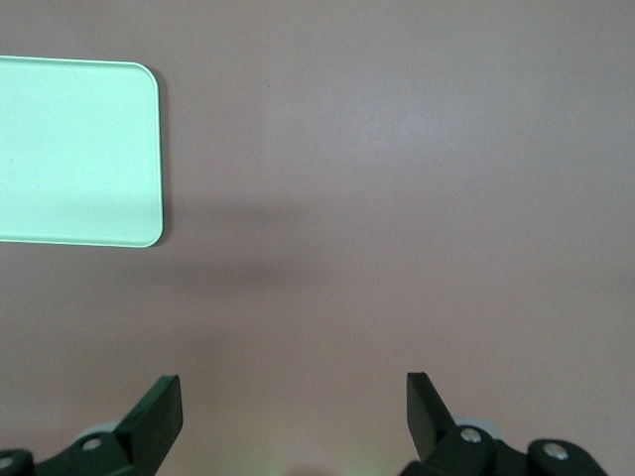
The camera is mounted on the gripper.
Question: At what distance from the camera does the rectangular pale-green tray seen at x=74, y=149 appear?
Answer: Approximately 56.1 centimetres.

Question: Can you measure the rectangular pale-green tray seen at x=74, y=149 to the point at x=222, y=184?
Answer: Approximately 22.3 centimetres.

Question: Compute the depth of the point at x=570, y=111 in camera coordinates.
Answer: Approximately 54.0 centimetres.

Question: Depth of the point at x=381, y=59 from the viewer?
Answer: Approximately 53.1 centimetres.

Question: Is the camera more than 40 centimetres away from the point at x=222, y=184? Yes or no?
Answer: Yes.

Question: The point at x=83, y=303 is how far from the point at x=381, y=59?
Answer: Approximately 59.2 centimetres.

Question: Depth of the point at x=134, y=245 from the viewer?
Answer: Approximately 59.1 centimetres.

